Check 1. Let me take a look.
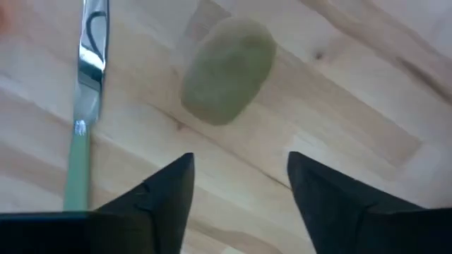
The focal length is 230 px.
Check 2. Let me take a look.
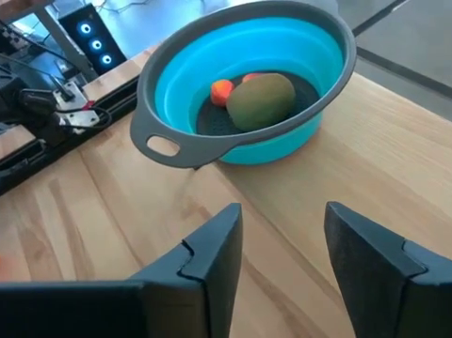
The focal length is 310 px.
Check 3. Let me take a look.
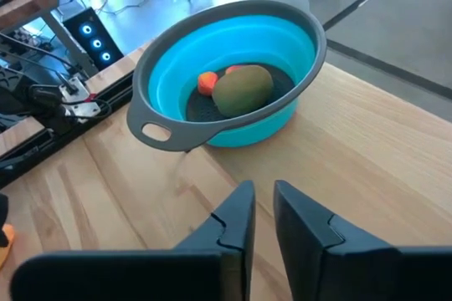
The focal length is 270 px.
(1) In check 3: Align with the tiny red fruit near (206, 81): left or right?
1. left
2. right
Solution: 1. left
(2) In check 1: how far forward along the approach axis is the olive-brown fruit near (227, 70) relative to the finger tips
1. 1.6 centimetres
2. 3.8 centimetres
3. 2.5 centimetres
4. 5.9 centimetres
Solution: 4. 5.9 centimetres
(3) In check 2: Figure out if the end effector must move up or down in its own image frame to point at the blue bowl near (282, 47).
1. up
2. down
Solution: 1. up
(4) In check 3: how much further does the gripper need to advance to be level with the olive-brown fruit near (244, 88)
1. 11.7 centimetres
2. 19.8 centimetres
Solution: 2. 19.8 centimetres
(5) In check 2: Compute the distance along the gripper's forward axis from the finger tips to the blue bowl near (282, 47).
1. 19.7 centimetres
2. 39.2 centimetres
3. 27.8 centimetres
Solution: 3. 27.8 centimetres
